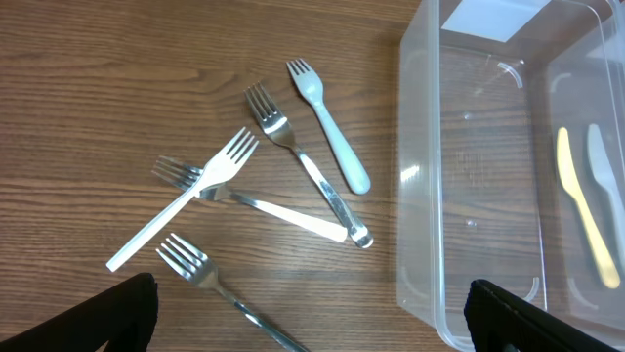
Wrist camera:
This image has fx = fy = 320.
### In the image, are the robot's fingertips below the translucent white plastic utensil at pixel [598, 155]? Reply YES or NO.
YES

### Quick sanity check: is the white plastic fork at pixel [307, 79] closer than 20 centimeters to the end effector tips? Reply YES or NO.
NO

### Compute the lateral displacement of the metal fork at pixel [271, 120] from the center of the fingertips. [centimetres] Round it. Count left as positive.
4

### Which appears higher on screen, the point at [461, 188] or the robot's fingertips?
the point at [461, 188]

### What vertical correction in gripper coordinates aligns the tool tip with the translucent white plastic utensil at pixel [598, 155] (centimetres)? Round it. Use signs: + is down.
4

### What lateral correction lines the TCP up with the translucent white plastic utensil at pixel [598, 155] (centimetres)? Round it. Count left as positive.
-28

